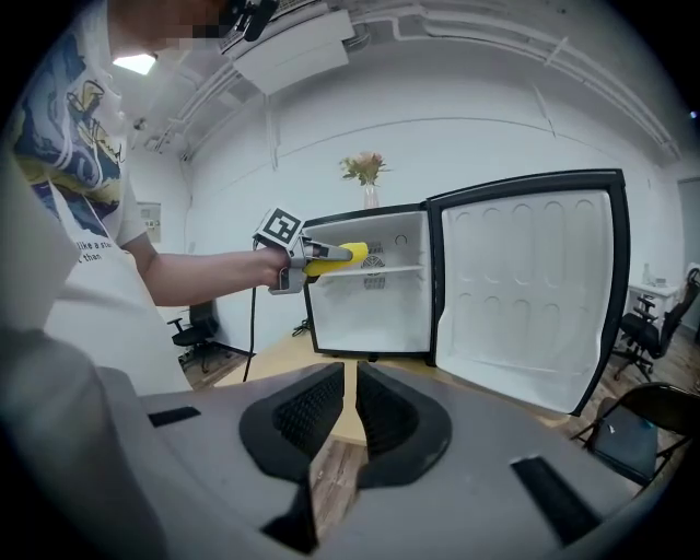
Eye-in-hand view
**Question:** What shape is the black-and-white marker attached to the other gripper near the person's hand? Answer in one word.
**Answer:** Square

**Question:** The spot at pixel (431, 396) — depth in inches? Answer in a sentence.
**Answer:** The spot at pixel (431, 396) lies at roughly 2.5 inches from the camera.

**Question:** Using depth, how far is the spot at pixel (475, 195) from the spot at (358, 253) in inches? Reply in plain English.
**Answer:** Straight-line distance, the spot at pixel (475, 195) to the spot at (358, 253): 11.1 inches.

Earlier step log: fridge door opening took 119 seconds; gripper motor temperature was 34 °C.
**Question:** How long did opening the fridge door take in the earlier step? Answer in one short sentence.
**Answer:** Opening the fridge door took 119 seconds.

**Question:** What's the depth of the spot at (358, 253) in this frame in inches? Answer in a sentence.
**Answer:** The distance from the camera to the spot at (358, 253) comes out to 14.8 inches.

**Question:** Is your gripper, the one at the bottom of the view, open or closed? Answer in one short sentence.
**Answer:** Your gripper is open, with a gap between its two black fingers.

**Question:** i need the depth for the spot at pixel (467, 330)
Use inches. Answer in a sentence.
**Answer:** From where the picture was taken, the spot at pixel (467, 330) is about 13.2 inches away.

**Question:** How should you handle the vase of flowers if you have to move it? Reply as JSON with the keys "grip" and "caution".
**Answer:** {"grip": "hold the vase gently around its body", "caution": "keep it upright and avoid crushing the flowers"}

